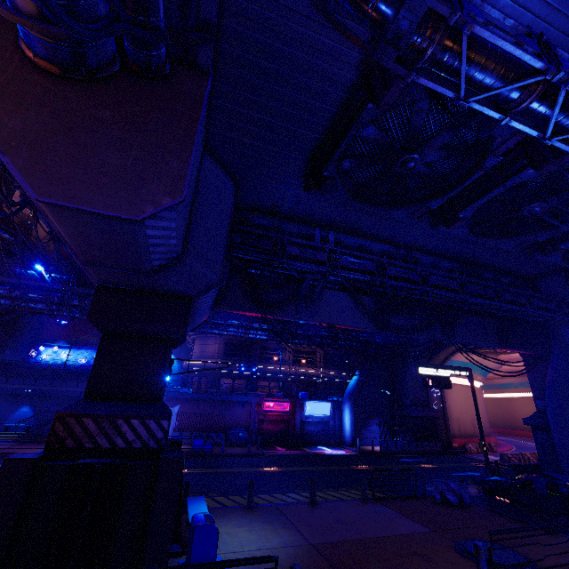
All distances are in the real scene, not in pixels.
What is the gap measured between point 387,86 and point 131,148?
6.32m

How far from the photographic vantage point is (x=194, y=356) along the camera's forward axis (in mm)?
39125

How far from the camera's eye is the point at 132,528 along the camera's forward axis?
6988 mm

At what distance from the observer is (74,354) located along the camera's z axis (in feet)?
127

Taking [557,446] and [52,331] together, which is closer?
[557,446]

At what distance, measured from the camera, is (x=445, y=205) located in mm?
12141

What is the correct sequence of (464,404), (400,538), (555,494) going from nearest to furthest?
1. (400,538)
2. (555,494)
3. (464,404)

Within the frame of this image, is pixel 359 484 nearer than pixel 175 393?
Yes

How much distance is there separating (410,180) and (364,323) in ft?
27.7

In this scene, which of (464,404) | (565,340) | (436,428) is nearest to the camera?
(565,340)

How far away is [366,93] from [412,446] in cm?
3351

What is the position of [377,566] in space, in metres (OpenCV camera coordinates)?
(2.64, 8.02, 8.08)

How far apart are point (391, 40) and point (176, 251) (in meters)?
6.77

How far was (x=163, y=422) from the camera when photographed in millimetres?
8375

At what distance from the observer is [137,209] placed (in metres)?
5.68

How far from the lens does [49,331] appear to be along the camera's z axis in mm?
39125

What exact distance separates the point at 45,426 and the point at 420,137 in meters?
34.9

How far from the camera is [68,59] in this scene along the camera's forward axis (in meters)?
5.92

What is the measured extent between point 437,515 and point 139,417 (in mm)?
13077

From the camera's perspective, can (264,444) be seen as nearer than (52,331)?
Yes

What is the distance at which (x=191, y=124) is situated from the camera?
22.6ft

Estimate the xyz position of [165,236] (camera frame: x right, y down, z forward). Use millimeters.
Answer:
(-2943, -1179, 7055)

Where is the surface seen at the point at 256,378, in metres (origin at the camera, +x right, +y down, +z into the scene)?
(-3.81, 12.75, 38.69)
